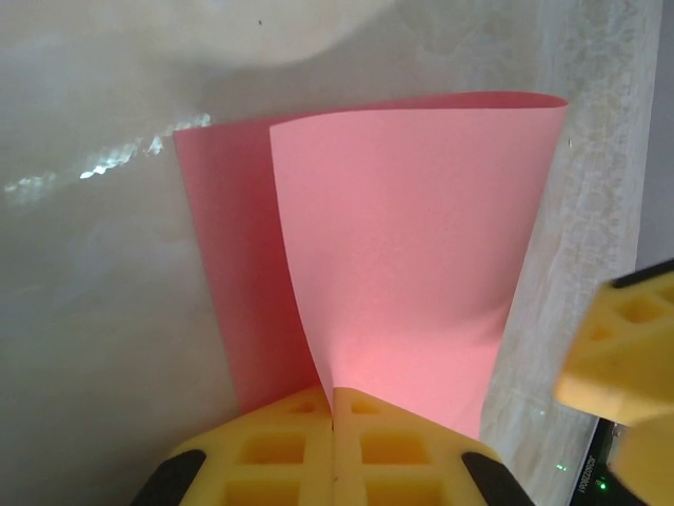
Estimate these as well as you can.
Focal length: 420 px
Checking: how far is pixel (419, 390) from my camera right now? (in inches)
Depth: 5.2 inches.
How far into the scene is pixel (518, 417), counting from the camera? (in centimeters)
Somewhere near 22.4 centimeters.
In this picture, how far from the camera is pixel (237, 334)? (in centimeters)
About 7.7 centimeters from the camera.
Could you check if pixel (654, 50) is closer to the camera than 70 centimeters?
yes
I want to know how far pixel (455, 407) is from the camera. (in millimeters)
Roughly 155 millimeters from the viewpoint.
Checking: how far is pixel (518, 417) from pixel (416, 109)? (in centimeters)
Approximately 19.0 centimeters.
